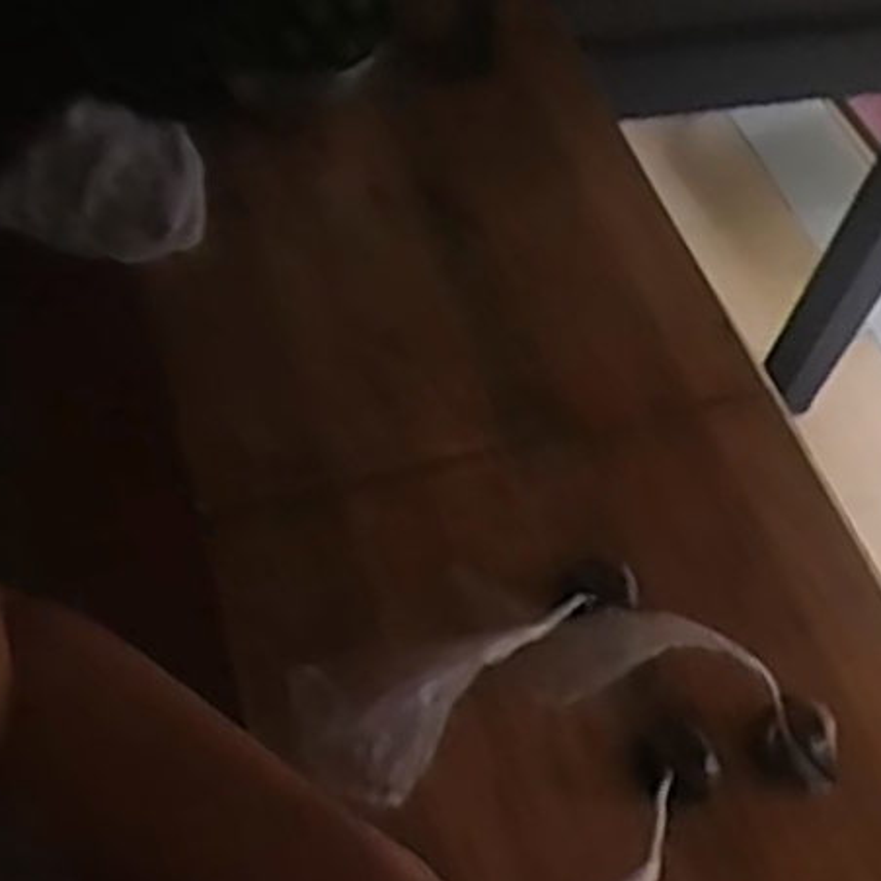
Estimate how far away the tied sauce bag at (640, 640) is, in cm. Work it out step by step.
Edges: (502, 665), (835, 774)
Actual size ≈ 19.7 cm
Size in the image = √((835 − 502)² + (774 − 665)²) = 350 px
Focal length ≈ 1170 px
Distance = focal length × actual size / size in the image = 1170 × 19.7 / 350 = 65.9 cm
